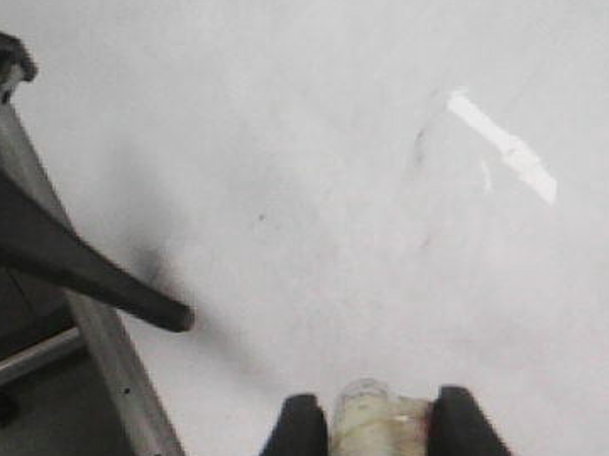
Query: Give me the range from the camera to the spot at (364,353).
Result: Close to 26.3 cm.
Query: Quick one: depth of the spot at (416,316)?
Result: Roughly 25.1 cm from the viewpoint.
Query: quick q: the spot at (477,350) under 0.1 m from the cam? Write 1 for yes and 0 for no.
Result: 0
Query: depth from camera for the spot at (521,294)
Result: 22.7 cm.
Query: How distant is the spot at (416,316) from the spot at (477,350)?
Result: I'd say 2.4 cm.
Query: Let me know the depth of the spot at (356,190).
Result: Depth: 27.5 cm.
